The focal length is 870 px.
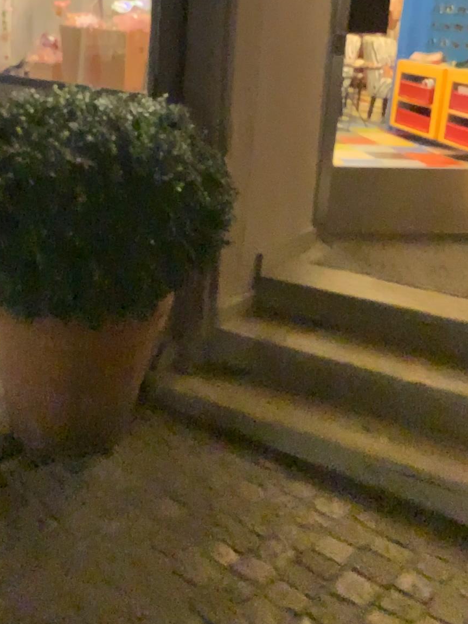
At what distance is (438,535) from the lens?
240 cm

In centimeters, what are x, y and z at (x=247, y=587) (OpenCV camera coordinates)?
(3, 64, 208)

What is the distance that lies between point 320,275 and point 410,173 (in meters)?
1.03

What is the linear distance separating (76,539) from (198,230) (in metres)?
0.83

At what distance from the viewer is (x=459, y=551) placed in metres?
2.34

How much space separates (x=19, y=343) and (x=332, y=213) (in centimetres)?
187

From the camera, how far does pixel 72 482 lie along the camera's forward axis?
7.96 feet

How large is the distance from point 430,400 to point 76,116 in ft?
4.44

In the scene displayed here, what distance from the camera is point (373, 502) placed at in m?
2.49

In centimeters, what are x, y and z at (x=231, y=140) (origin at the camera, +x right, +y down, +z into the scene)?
(-1, -55, 279)

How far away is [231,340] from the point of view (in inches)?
118

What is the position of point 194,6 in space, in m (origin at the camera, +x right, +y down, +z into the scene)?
(-0.12, -0.93, 2.59)

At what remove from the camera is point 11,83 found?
9.61 ft

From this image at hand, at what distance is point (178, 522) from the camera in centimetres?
229

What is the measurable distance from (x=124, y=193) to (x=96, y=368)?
0.54 m

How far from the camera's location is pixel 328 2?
3070 mm

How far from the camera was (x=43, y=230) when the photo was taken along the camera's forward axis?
6.71 feet

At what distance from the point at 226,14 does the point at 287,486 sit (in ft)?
4.64
